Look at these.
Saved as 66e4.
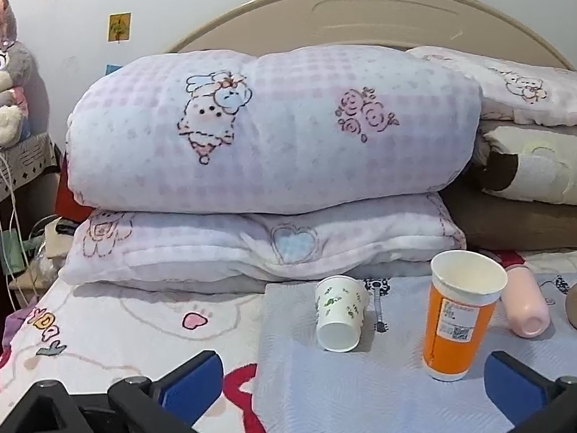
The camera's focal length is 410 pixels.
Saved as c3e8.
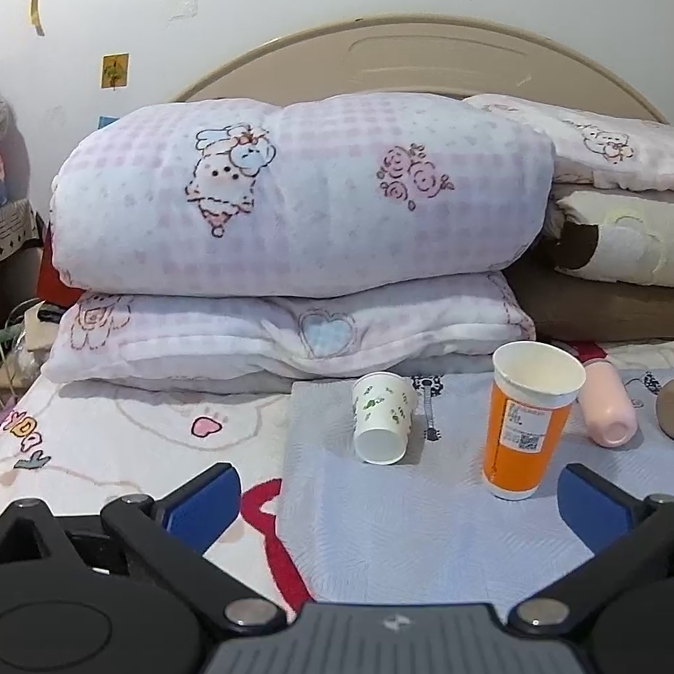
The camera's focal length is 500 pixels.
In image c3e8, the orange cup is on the right.
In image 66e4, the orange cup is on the right.
